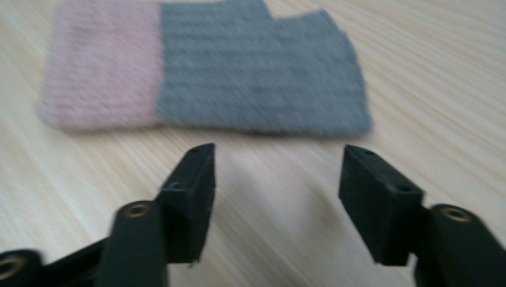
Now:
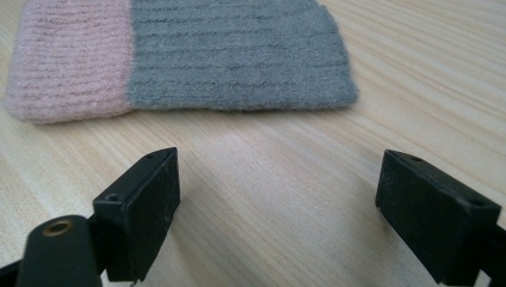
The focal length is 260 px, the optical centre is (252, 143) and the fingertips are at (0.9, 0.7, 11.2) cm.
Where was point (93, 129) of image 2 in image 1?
[121, 141]
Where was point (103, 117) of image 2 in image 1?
[131, 130]
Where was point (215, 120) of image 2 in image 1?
[237, 140]
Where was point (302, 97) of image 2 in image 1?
[320, 124]
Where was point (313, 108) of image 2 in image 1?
[330, 135]
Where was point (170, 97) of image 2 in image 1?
[196, 115]
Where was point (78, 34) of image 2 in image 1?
[110, 45]
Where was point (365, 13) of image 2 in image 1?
[384, 42]
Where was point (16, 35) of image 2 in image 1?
[48, 40]
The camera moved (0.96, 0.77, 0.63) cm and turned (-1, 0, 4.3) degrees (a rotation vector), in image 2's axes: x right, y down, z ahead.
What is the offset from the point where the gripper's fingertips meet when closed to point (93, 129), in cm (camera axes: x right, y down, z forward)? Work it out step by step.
Match in image 1: (121, 141)
Lens distortion: small
Corrected for the turn = (121, 141) rotated by (1, 0, -4.3) degrees = (121, 146)
Parallax in x = 121 - 93 = 28 px
Pixels from centre = 121 - 252 = -131 px
Depth = (focal length · move right - pixels from centre · move ahead) / parallax = (260 · 0.96 - (-131) · 0.63) / 28 = (249.6 - (-82.53)) / 28 = 332.13 / 28 = 11.9 cm
Right of the camera = (x - centre x) · depth / focal length = (93 - 252) · 11.9 / 260 = -7.3 cm
Down from the camera = (y - centre y) · depth / focal length = (129 - 143) · 11.9 / 260 = -0.6 cm
From the fingertips = (right, down, depth) - fingertips = (-7.3, -0.6, 11.9) - (0.9, 0.7, 11.2) = (-8.2, -1.3, 0.7) cm
Between the fingers? no
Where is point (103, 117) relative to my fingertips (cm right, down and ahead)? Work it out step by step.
Match in image 1: (131, 130)
Lens distortion: small
Corrected for the turn = (131, 130) rotated by (1, 0, -4.3) degrees = (130, 135)
Parallax in x = 130 - 103 = 27 px
Pixels from centre = 130 - 252 = -122 px
Depth = (focal length · move right - pixels from centre · move ahead) / parallax = (260 · 0.96 - (-122) · 0.63) / 27 = (249.6 - (-76.86)) / 27 = 326.46 / 27 = 12.1 cm
Right of the camera = (x - centre x) · depth / focal length = (103 - 252) · 12.1 / 260 = -6.9 cm
Down from the camera = (y - centre y) · depth / focal length = (117 - 143) · 12.1 / 260 = -1.2 cm
From the fingertips = (right, down, depth) - fingertips = (-6.9, -1.2, 12.1) - (0.9, 0.7, 11.2) = (-7.8, -1.9, 0.9) cm
Between the fingers? no
